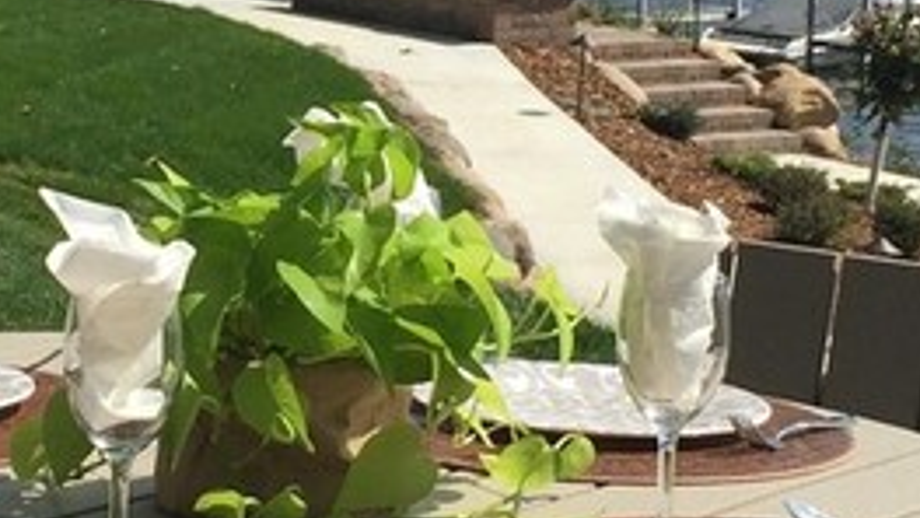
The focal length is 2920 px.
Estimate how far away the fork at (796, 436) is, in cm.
326.4
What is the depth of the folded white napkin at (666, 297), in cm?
262.7
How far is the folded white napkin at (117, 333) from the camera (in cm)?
238.1
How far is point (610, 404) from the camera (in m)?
3.299
